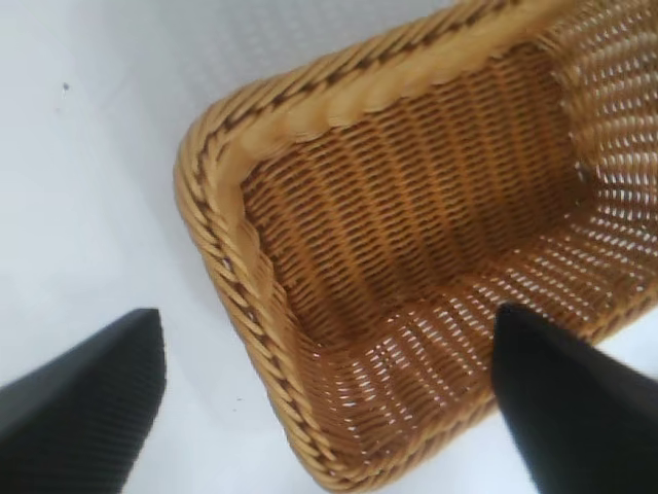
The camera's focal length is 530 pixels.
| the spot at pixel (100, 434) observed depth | 3.7 inches |
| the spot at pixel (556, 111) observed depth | 13.6 inches |
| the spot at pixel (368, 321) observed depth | 12.8 inches |
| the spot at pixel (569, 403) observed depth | 3.6 inches |
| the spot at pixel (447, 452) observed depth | 15.2 inches |
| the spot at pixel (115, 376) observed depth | 3.9 inches |
